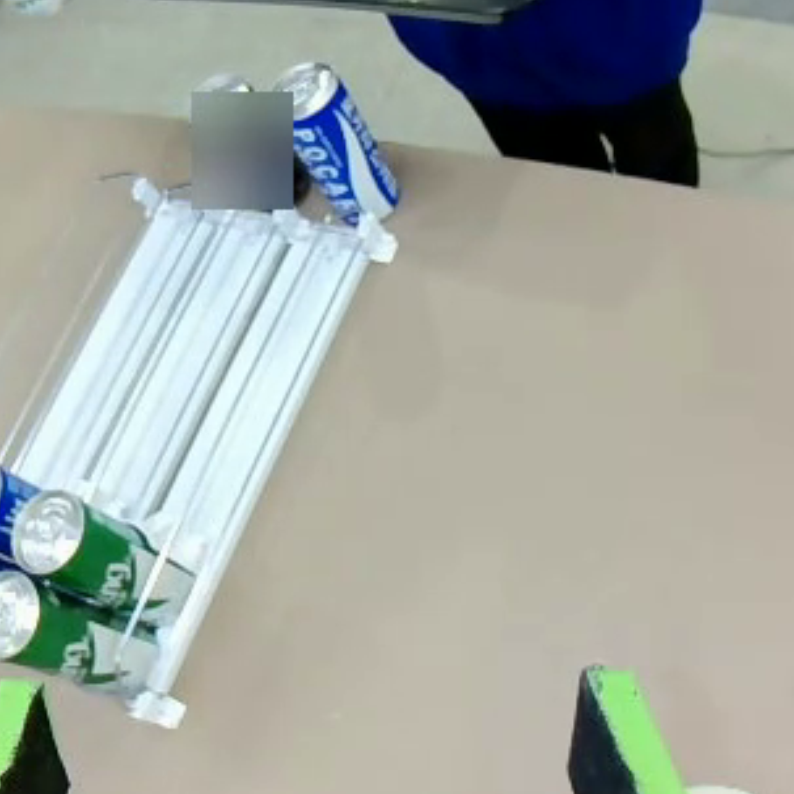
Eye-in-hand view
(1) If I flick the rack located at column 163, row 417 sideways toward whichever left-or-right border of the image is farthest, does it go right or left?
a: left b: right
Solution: b
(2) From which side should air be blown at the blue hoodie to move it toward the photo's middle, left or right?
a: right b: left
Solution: a
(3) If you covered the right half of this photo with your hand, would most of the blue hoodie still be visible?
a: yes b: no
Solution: b
